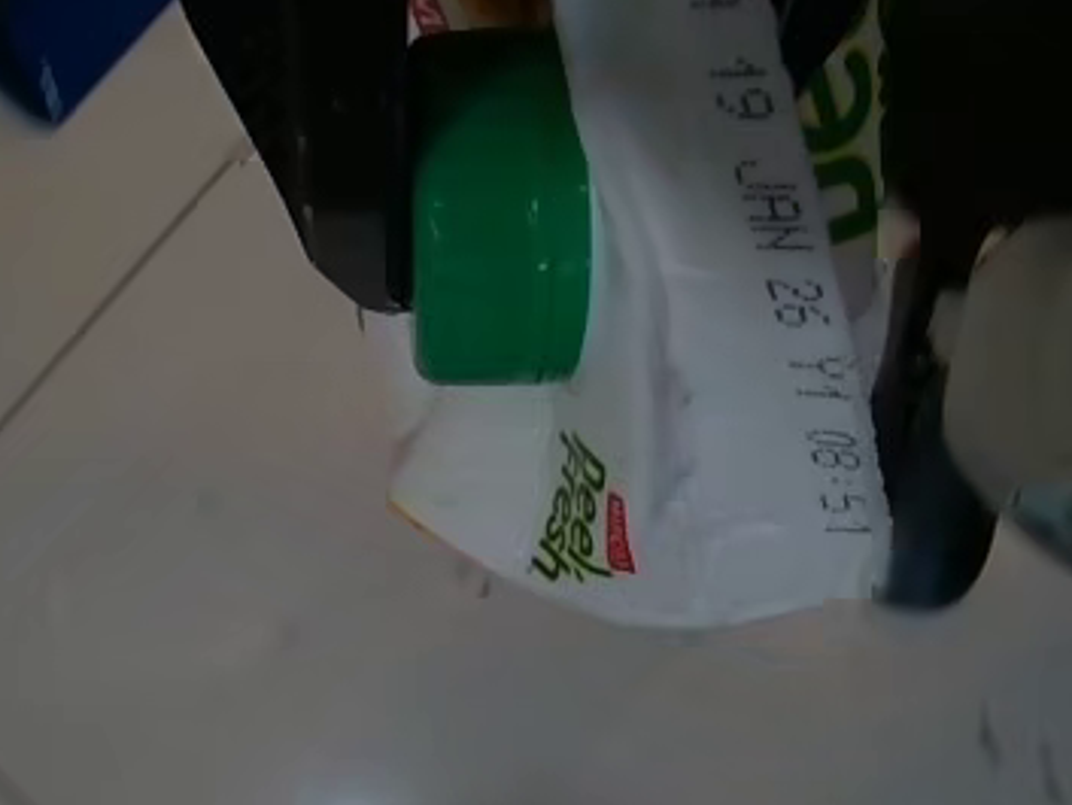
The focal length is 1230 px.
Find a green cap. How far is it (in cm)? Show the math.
Position in the image: (502, 214)
Endpoints: (498, 31), (504, 380)
Span in pixels = √((504 - 498)² + (380 - 31)²) = 349 px
Real span ≈ 2.4 cm
Distance from the camera = focal length × real span / span in pixels = 1230 × 2.4 / 349 = 8.5 cm
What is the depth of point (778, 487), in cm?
8.4
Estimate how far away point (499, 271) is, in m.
0.08
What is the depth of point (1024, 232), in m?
0.32
